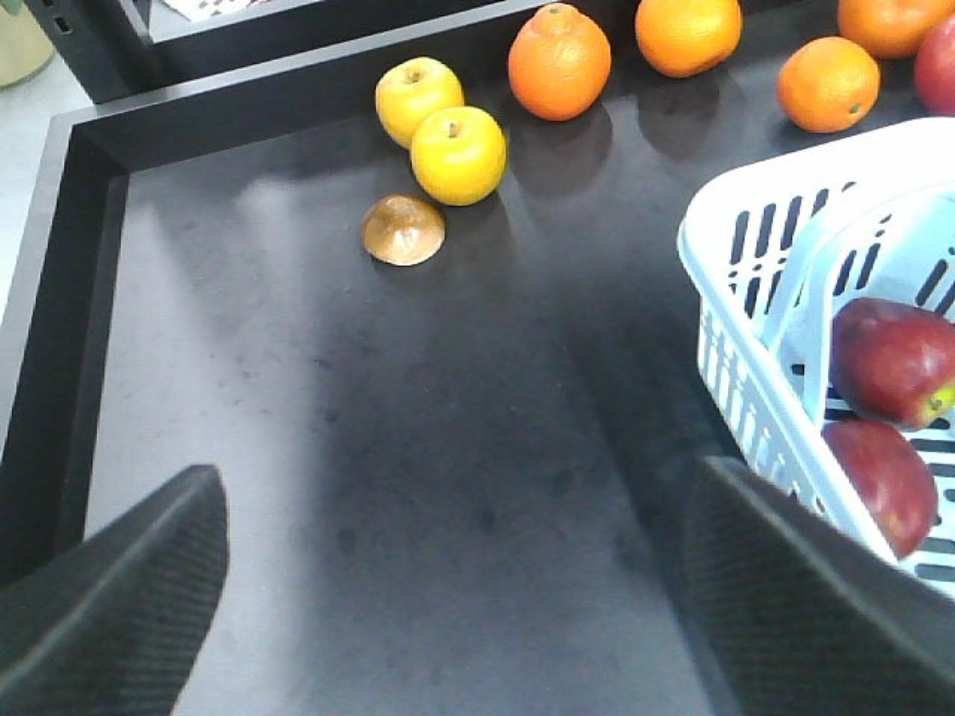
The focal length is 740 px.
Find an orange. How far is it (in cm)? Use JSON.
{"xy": [558, 60], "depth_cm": 63.7}
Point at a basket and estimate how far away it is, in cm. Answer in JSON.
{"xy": [837, 223], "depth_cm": 31.8}
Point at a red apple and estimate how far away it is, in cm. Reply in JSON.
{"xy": [927, 85], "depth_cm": 58.8}
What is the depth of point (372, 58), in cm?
70.0
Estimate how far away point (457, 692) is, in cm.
42.0
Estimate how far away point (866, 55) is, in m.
0.59
